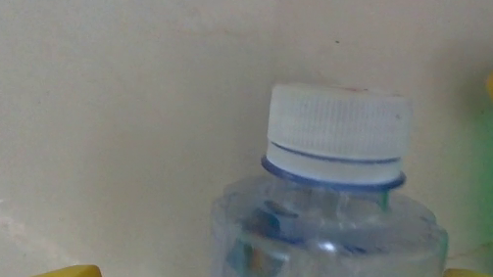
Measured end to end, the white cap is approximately three centimetres.
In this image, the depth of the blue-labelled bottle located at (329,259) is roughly seven centimetres.
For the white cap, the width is two centimetres.
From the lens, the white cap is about eight centimetres away.
